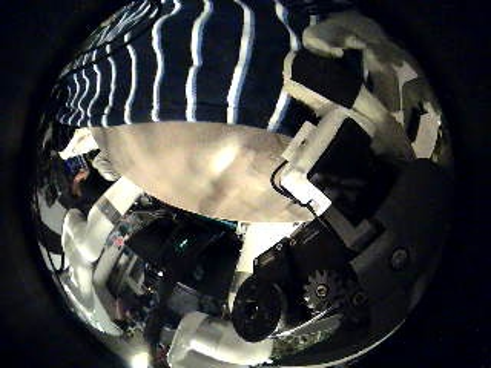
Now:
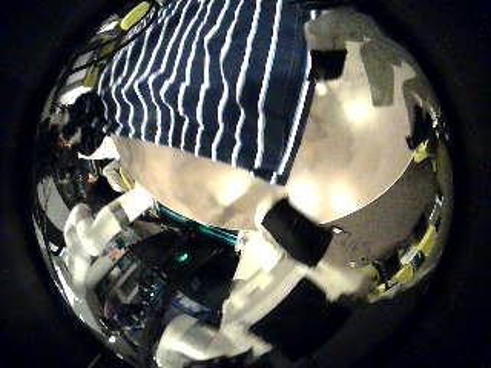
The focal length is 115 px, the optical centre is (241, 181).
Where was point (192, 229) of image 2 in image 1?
[188, 214]
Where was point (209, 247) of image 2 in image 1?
[208, 232]
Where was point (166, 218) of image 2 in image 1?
[160, 204]
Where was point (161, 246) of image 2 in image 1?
[159, 234]
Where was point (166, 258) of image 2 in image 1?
[164, 250]
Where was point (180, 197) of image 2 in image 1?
[165, 185]
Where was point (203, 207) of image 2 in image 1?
[194, 196]
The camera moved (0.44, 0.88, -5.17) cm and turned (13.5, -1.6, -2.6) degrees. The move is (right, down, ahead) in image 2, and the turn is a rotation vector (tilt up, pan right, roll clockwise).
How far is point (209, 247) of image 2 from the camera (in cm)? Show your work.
In image 1: (208, 232)
Lens distortion: too large to triangulate
Depth ≈ 35.6 cm
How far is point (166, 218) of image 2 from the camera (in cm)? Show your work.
In image 1: (160, 204)
Lens distortion: too large to triangulate
Depth ≈ 40.2 cm
